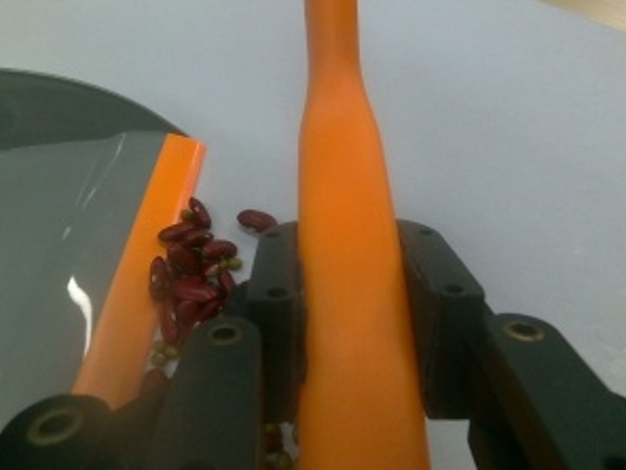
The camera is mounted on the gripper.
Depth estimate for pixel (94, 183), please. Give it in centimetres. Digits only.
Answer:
18.5
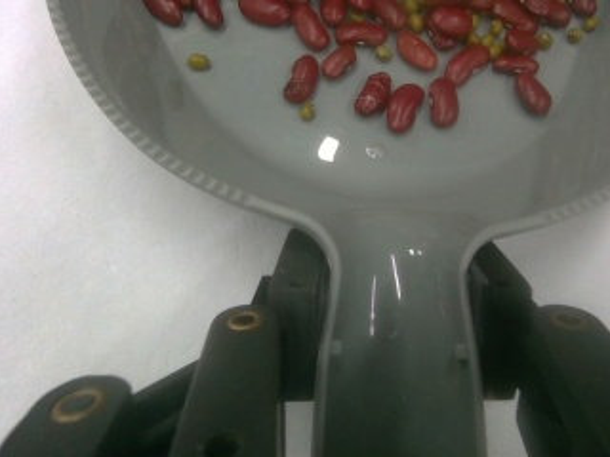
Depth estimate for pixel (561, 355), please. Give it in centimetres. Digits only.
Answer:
5.7
